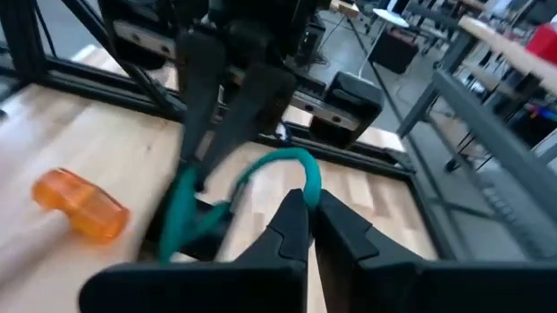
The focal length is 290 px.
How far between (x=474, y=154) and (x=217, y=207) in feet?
6.12

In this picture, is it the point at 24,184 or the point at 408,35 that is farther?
the point at 408,35

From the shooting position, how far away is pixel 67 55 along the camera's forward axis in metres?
0.61

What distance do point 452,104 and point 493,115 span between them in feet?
0.82

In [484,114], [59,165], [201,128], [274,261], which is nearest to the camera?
[274,261]

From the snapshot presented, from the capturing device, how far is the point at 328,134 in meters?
0.22

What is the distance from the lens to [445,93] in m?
1.71

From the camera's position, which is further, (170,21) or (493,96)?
(493,96)

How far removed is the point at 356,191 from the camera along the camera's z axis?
1.791ft

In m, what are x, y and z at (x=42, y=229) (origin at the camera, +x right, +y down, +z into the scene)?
(-0.243, 0.075, 0.296)

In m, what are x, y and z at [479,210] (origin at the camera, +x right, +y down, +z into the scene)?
(1.457, 0.392, 2.081)

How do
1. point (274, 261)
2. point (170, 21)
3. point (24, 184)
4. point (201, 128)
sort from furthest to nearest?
point (24, 184)
point (170, 21)
point (201, 128)
point (274, 261)

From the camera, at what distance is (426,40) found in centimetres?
455.6

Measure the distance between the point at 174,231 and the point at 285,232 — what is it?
0.253 feet

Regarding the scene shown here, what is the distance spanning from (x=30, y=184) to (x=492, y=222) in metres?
2.50

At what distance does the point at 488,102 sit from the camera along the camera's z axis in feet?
5.14

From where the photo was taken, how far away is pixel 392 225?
508mm

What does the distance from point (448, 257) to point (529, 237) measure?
101.5 centimetres

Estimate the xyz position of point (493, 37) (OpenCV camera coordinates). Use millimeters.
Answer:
(1056, -584, 1402)

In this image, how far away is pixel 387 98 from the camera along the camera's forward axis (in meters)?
3.09

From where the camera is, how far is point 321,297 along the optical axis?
371 mm

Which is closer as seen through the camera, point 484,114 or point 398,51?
point 484,114

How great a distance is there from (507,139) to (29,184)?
1.61 metres
